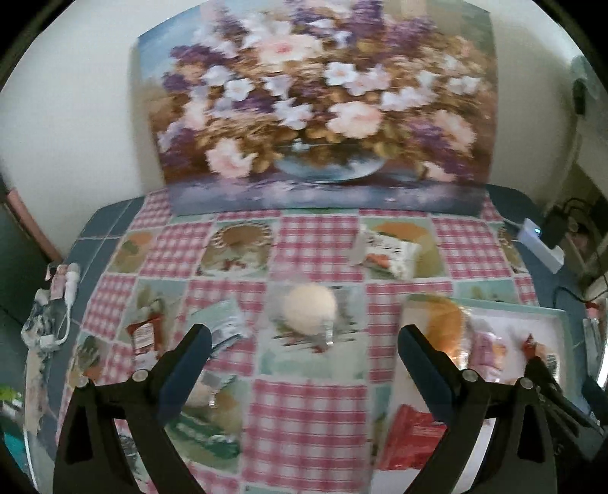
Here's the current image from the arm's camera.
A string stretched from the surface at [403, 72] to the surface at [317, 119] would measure 5.8 inches.
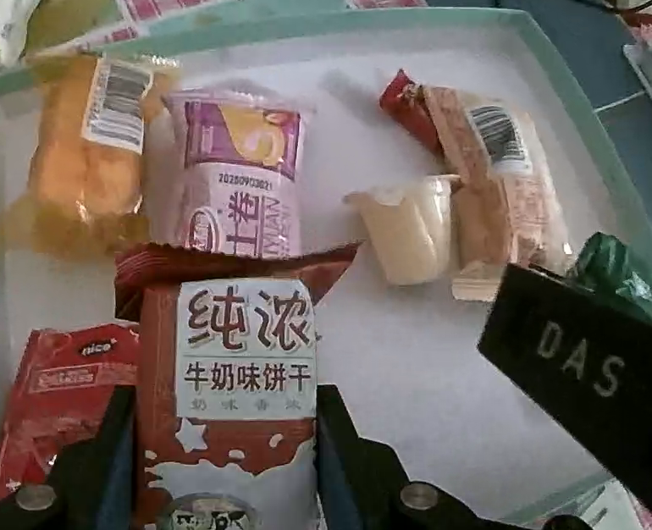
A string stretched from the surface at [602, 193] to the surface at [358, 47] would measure 5.8 inches.
